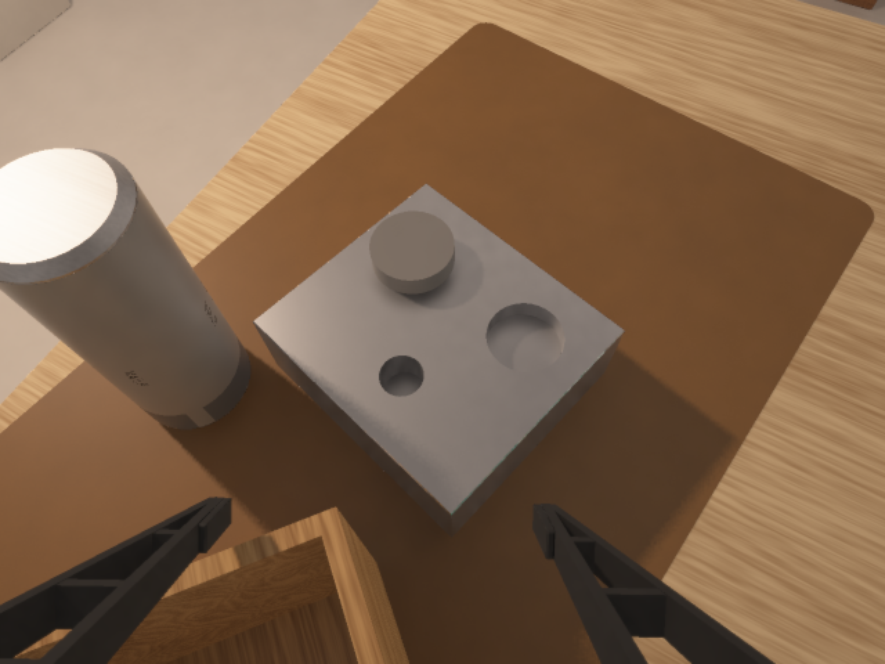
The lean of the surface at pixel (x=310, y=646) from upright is 90 degrees.
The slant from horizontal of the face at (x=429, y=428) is 0 degrees.
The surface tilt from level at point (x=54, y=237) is 0 degrees.
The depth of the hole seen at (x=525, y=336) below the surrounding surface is 1.0 cm.
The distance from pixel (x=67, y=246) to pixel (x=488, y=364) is 15.6 cm.
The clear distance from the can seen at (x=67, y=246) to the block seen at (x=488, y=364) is 1.2 cm.
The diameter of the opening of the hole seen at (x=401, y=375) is 1.9 cm.
